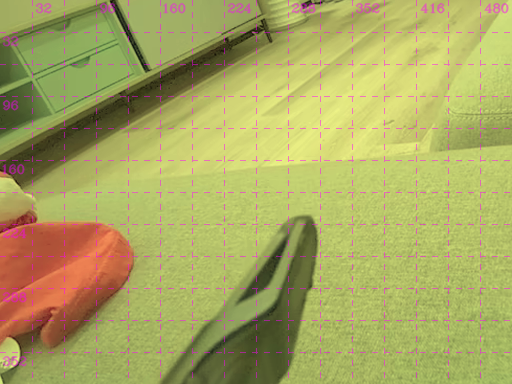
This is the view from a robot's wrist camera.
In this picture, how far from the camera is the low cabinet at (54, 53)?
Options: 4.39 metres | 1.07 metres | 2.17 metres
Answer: 2.17 metres
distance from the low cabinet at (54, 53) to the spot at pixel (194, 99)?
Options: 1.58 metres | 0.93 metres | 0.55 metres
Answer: 0.55 metres
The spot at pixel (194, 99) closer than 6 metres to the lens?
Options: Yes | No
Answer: Yes
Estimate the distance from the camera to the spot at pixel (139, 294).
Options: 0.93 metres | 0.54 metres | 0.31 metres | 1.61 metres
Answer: 0.31 metres
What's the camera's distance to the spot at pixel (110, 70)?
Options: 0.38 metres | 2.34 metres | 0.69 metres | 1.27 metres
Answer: 2.34 metres
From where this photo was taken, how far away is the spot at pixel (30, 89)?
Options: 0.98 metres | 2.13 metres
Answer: 2.13 metres
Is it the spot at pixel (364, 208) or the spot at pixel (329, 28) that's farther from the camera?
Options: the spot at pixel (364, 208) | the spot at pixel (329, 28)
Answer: the spot at pixel (329, 28)
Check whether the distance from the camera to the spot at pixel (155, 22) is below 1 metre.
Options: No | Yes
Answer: No
